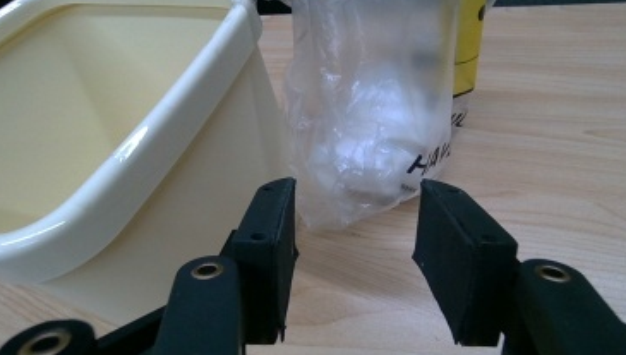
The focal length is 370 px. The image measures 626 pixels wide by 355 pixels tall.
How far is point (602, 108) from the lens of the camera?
263 millimetres

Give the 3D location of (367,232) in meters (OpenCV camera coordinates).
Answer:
(0.037, 0.037, 0.248)

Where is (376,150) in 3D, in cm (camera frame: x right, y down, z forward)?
(3.4, -1.5, 20.0)

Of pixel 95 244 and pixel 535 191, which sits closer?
pixel 95 244

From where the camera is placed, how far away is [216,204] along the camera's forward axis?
177 millimetres

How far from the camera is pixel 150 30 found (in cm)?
22.9

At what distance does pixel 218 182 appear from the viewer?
0.175 metres

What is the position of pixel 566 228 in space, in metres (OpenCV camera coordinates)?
(0.151, 0.031, 0.214)

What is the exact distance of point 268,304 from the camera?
76 millimetres

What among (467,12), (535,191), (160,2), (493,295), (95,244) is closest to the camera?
(493,295)

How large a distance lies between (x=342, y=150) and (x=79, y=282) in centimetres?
13.3

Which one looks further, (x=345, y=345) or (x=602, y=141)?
(x=602, y=141)

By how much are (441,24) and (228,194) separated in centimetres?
12.8

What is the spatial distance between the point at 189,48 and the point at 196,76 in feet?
0.320

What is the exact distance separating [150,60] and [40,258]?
0.173m

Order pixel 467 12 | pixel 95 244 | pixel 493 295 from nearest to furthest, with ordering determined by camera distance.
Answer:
pixel 493 295 → pixel 95 244 → pixel 467 12

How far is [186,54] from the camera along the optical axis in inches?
9.17

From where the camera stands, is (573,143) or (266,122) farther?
(573,143)

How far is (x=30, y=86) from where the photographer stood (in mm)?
229

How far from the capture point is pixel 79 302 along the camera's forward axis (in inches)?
5.45

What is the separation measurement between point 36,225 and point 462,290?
11.5 cm

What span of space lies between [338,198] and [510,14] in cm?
29.7

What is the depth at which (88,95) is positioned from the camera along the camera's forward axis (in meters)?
0.259
